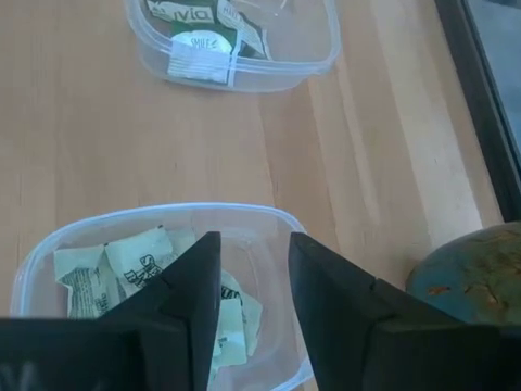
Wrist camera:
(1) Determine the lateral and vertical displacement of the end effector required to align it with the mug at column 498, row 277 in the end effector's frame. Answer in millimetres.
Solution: In the gripper's frame, pointing the fingers straight at the mug at column 498, row 277 calls for a shift of 140 mm right and 54 mm down.
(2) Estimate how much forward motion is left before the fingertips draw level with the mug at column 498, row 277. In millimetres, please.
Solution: The along-axis distance from the fingertips to the mug at column 498, row 277 works out to 67 mm.
